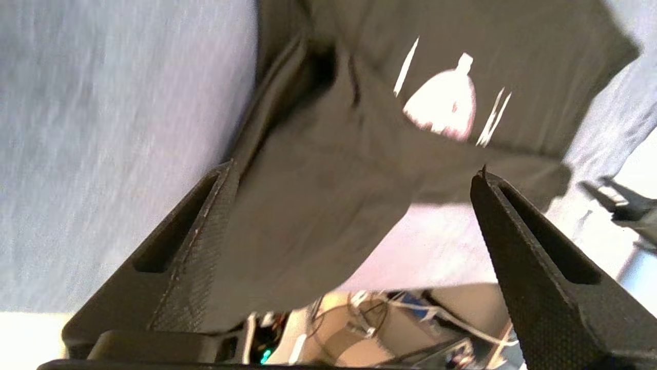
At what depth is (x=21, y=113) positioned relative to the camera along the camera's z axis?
0.502 ft

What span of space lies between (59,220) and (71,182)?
0.03 metres

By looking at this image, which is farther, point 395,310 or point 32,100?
point 395,310

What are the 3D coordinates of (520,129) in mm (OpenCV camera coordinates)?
(254, -79, 432)

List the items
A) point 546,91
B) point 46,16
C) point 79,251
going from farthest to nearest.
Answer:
point 546,91 > point 79,251 > point 46,16

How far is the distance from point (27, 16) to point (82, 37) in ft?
0.06

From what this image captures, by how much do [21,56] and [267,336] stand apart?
83.4cm

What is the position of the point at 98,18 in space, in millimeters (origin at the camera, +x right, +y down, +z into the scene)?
(-103, -78, 151)

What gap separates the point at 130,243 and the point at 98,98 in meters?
0.09

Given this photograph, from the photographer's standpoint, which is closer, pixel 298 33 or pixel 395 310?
pixel 298 33

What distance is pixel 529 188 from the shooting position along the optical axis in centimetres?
50.8

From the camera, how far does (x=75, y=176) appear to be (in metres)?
0.18

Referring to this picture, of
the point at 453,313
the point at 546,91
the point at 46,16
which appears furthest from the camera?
the point at 453,313

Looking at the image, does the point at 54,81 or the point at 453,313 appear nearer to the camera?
the point at 54,81

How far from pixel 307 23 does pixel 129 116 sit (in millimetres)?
114

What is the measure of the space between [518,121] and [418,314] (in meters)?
1.22

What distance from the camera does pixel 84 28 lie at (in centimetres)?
15.0

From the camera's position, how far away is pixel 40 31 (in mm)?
144

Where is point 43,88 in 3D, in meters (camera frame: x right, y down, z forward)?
(-0.129, -0.047, 0.153)

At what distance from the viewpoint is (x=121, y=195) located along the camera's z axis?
19.2 centimetres

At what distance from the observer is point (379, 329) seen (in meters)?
1.44

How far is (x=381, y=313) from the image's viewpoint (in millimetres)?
1463

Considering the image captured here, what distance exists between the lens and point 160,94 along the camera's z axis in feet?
0.57
